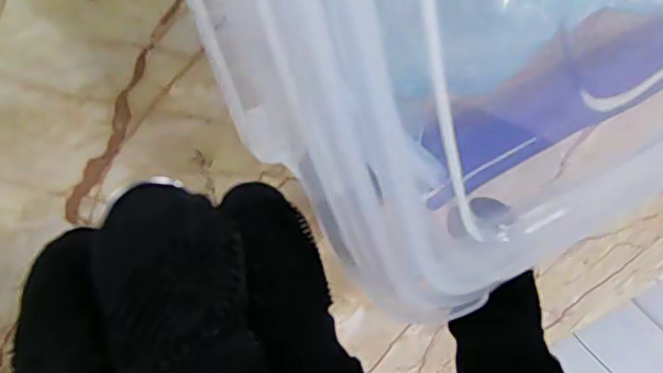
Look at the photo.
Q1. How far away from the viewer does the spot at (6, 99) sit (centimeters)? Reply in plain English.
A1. Roughly 13.9cm from the viewpoint.

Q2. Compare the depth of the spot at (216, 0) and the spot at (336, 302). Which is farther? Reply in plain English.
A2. Probably the spot at (336, 302).

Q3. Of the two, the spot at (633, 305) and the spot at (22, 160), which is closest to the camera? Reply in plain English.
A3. The spot at (22, 160), by the look of it.

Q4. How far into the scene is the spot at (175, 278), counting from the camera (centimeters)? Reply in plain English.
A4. Estimated at 8.7cm.

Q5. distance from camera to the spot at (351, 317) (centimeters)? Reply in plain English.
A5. The depth is 24.0cm.

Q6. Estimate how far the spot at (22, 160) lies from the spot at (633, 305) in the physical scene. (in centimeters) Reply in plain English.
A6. 37.7cm or so.

